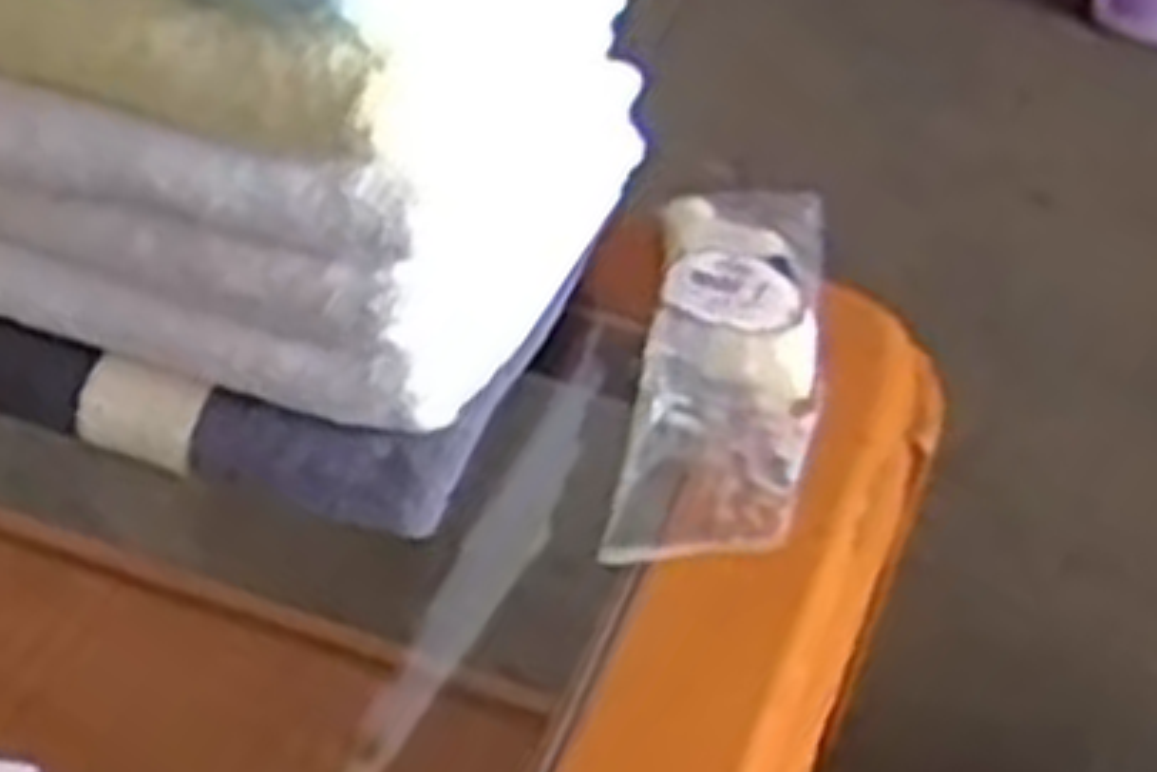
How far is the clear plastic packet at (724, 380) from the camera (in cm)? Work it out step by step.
Endpoints: (763, 191), (696, 556)
Real size ≈ 12.9 cm
Size in pixels = √((763 − 696)² + (556 − 191)²) = 371 px
Focal length ≈ 2070 px
Distance = focal length × real size ÷ size in pixels = 2070 × 12.9 ÷ 371 = 72.0 cm
